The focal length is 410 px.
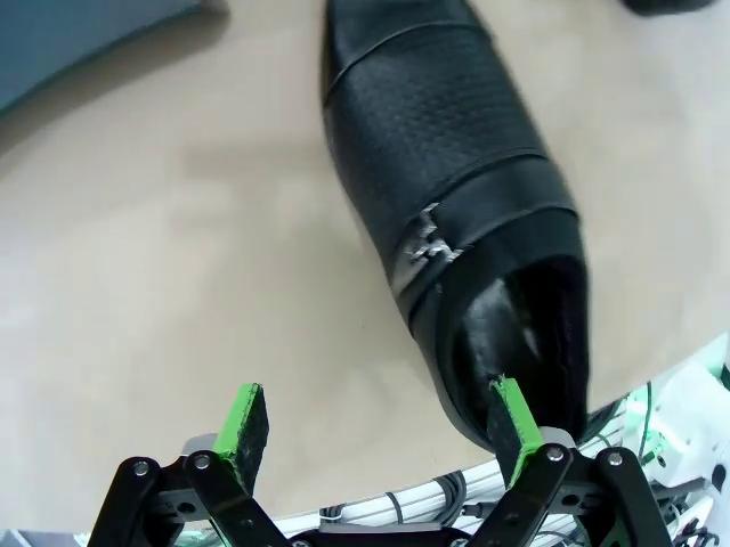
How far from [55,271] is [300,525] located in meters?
0.416

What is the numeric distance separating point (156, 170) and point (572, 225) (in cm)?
20.0

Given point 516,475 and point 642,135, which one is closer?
point 516,475

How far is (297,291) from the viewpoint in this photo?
0.224m

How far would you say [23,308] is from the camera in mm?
201

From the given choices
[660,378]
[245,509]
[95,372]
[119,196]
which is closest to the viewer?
[245,509]

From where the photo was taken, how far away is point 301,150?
0.205 meters

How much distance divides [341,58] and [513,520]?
0.188m

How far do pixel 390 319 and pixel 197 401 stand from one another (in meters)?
0.129

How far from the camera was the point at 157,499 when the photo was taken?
0.274 feet

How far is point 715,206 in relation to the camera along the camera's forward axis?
9.92 inches

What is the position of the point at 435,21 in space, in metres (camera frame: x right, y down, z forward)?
(0.032, -0.117, 0.160)

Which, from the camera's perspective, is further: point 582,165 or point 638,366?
point 638,366

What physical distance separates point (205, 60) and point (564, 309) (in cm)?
21.1

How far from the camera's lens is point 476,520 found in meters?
0.489

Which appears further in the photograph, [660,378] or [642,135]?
[660,378]

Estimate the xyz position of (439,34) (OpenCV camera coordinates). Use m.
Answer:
(0.033, -0.108, 0.159)

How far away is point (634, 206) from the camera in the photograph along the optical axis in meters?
0.240

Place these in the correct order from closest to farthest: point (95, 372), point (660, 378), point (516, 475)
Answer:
point (516, 475)
point (95, 372)
point (660, 378)

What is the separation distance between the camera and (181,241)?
20.8 cm

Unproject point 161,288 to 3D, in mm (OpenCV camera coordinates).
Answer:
(-114, 6, 213)

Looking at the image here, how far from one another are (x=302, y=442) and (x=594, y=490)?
0.658 feet

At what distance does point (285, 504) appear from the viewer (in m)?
0.263
